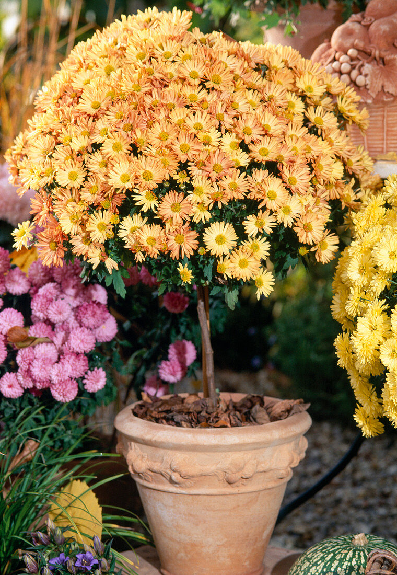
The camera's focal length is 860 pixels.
Hey, how wide's the chrysanthemum standard tree crown at x=188, y=155 (metres)? Round it. Just the number. Answer: 0.5
Along whichever side is longest, how long is the pot rim (metres)? Round it. Just the number. Answer: 0.3
Depth estimate for the pot rim, please. [metres] Round it. Just the number. Answer: 1.2
